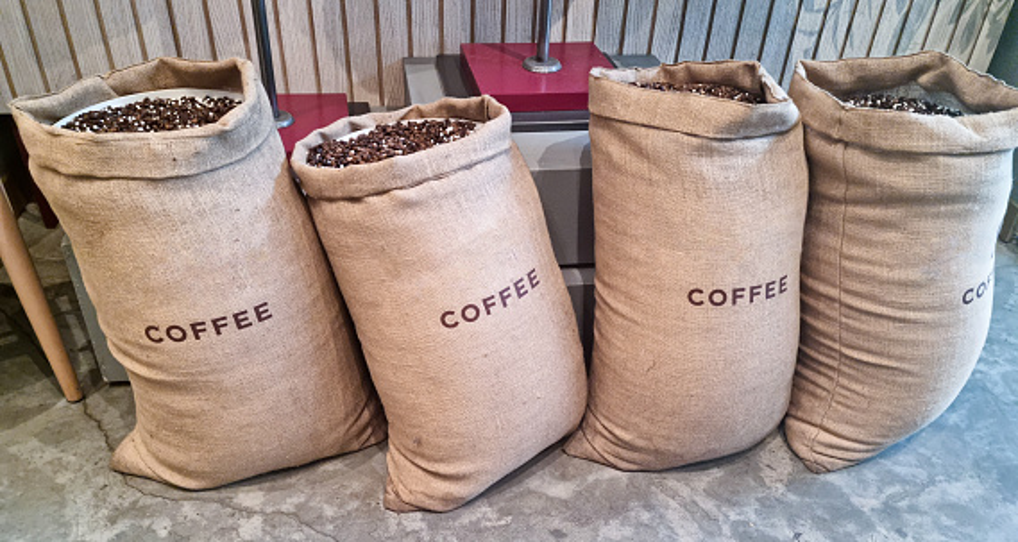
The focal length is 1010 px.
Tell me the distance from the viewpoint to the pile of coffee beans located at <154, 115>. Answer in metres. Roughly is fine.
1.81 metres
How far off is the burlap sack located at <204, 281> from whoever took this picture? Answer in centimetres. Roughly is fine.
172 centimetres
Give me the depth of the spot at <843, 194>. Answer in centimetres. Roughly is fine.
186 centimetres
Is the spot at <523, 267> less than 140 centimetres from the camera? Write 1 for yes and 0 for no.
0
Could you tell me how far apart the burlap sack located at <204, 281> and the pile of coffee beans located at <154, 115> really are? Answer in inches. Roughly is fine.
13 inches
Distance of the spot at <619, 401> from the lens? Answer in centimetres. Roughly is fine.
194 centimetres
